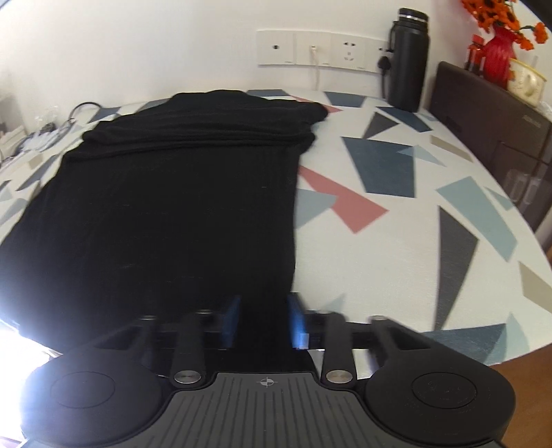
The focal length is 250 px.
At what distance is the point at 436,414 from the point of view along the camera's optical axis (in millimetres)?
36

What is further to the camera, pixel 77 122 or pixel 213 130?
pixel 77 122

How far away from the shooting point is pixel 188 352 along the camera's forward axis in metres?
0.068

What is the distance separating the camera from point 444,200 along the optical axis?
9.75 inches

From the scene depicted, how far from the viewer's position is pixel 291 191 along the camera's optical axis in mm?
256

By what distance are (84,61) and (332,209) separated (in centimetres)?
81.3

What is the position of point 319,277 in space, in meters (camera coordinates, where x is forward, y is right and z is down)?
(0.188, 0.042, 0.028)

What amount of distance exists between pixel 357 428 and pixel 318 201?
0.746 feet

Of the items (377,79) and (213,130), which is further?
(377,79)

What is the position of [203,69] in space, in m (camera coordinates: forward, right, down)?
(0.535, -0.149, -0.426)

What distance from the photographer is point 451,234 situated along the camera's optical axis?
0.690 ft

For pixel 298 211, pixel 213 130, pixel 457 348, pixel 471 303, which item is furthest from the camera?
pixel 213 130

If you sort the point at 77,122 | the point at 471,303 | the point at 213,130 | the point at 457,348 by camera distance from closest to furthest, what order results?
the point at 457,348 < the point at 471,303 < the point at 213,130 < the point at 77,122

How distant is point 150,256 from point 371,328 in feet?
0.510

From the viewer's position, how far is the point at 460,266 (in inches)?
7.20

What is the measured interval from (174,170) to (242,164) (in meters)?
0.080

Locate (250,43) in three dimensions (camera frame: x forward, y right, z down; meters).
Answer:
(0.483, -0.028, -0.463)

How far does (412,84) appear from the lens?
0.423 meters

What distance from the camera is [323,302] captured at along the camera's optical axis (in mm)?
173

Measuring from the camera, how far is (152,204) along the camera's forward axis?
219mm

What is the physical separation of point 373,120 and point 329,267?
0.359 meters

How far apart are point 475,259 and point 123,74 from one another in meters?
0.839

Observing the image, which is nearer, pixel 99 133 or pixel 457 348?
pixel 457 348
